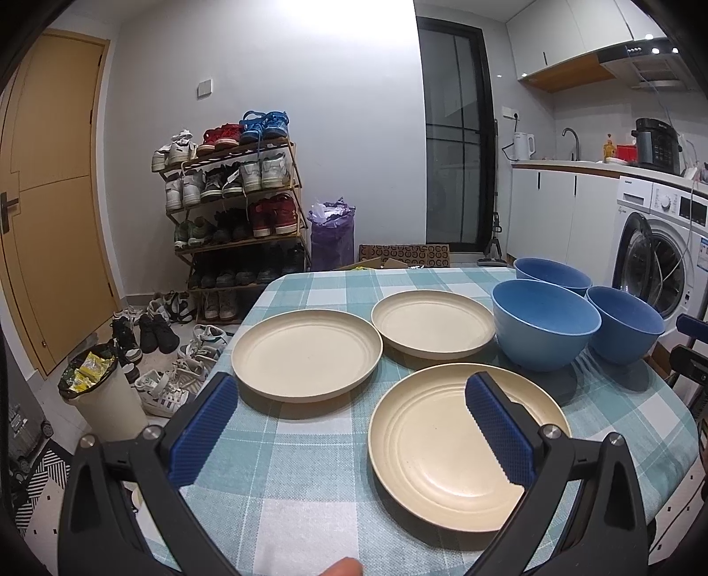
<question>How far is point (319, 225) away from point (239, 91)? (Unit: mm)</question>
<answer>The actual distance between point (319, 225) and point (239, 91) is close to 945 millimeters.</answer>
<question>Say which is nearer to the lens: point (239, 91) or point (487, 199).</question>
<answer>When point (239, 91) and point (487, 199) are compared by distance to the camera, the closer is point (239, 91).</answer>
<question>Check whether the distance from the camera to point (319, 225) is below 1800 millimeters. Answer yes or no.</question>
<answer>yes</answer>
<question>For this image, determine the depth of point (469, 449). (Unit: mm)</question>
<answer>Along the camera's viewing axis, point (469, 449) is 202 millimeters out.</answer>
